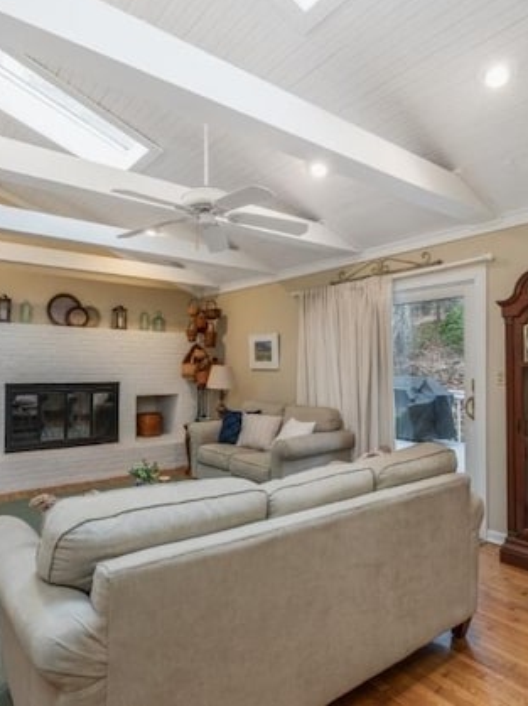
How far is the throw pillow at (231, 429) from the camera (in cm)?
544.5
